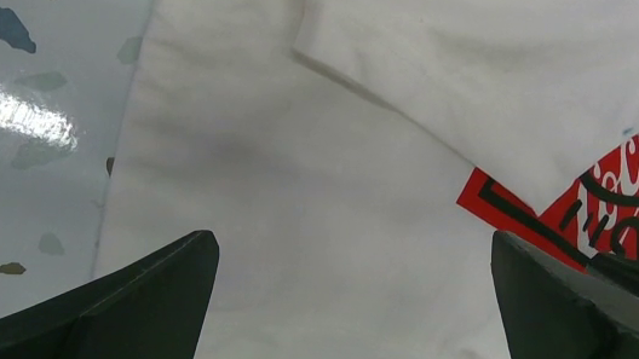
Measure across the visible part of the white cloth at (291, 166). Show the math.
Real span ~ 14.2 cm
Edge pixels: (108, 200), (435, 140)
Span in the image = sqrt((435 - 108)**2 + (200 - 140)**2) = 332 px
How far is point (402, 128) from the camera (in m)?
0.220
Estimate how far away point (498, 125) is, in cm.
24.1
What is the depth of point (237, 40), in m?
0.181
